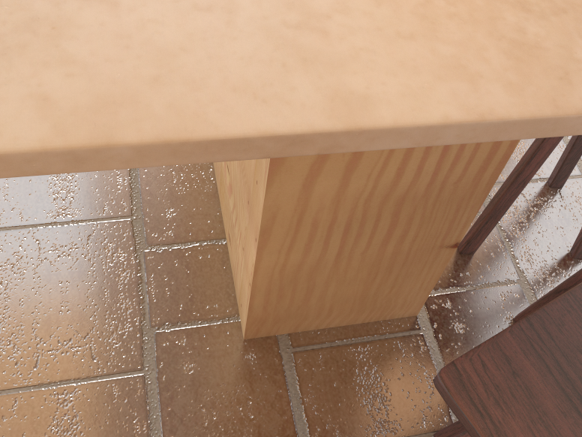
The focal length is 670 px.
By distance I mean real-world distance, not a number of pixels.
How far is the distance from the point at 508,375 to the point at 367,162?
1.70 ft

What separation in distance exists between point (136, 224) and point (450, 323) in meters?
1.02

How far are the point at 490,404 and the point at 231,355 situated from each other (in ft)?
3.37

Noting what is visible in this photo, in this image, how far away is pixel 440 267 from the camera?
1798mm

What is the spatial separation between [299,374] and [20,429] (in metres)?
0.73

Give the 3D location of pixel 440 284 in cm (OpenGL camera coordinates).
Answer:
(48, -21, -211)

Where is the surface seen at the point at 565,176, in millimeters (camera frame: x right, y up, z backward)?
(977, 151, -2345)

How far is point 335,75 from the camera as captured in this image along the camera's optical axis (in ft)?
2.48

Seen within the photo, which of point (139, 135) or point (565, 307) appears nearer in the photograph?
point (139, 135)

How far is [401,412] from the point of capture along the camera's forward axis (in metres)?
1.85

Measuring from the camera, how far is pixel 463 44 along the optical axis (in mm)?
816

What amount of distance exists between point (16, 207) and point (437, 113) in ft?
5.54

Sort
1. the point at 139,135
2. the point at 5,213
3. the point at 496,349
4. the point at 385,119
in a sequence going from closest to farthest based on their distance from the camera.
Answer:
1. the point at 139,135
2. the point at 385,119
3. the point at 496,349
4. the point at 5,213

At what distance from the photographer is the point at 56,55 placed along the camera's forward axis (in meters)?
0.72

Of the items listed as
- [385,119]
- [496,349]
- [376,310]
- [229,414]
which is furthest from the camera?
[376,310]

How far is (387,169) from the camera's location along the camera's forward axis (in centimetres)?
138

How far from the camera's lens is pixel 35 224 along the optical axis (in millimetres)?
2059

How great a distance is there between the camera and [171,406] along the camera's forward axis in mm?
1784

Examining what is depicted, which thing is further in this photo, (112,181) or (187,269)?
(112,181)

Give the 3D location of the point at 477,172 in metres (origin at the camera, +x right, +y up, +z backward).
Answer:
(0.41, 0.10, -1.45)

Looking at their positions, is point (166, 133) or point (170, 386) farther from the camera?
point (170, 386)

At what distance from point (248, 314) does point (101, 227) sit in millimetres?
598

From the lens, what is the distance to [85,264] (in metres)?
2.00
